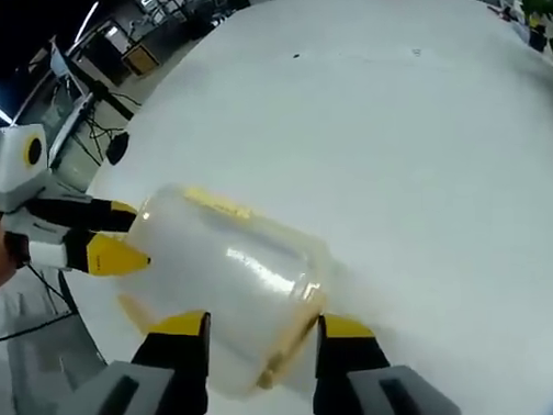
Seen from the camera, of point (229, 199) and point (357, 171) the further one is point (229, 199).
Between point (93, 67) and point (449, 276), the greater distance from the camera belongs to point (93, 67).
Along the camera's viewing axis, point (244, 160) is 278 millimetres out.
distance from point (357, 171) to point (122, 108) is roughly 924 millimetres
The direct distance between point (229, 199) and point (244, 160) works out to 53 millimetres.
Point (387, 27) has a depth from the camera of 307 millimetres.
